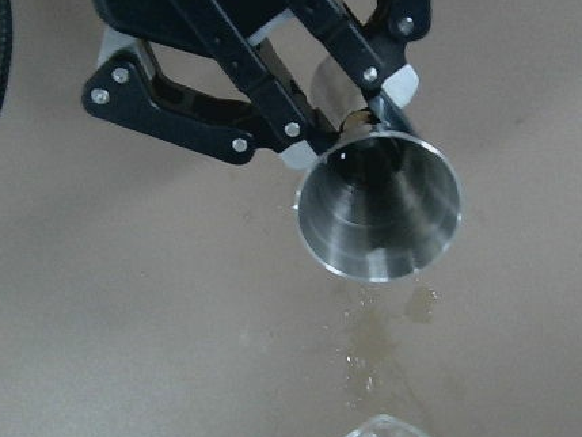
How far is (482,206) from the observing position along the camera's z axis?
0.367 metres

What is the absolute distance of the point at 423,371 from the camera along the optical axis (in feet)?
1.248

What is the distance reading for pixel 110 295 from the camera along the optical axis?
39.4 centimetres

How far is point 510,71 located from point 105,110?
246 mm

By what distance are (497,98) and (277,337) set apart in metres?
0.194

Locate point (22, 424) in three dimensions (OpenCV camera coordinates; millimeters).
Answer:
(-171, 131, 408)

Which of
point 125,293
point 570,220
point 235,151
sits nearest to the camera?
point 235,151

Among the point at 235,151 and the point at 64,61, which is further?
the point at 64,61

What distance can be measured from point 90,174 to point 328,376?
191 millimetres

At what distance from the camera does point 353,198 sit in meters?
0.237

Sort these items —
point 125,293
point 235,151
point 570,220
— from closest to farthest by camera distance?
1. point 235,151
2. point 570,220
3. point 125,293

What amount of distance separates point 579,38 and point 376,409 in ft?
0.824

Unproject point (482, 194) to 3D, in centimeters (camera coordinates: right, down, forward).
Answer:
(11.3, -1.4, 36.7)

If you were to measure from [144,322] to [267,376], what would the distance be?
8.4 cm

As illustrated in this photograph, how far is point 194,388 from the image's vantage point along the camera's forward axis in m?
0.395

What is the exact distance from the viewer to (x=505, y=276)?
0.370 m

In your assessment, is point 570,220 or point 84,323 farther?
point 84,323

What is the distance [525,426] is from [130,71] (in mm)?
315

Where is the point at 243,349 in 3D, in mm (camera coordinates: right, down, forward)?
(-29, 81, 390)

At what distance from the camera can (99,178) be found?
1.272 feet

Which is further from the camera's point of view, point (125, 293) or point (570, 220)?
point (125, 293)

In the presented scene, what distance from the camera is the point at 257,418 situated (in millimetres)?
393

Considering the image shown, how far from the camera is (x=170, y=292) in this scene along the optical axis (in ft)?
1.281
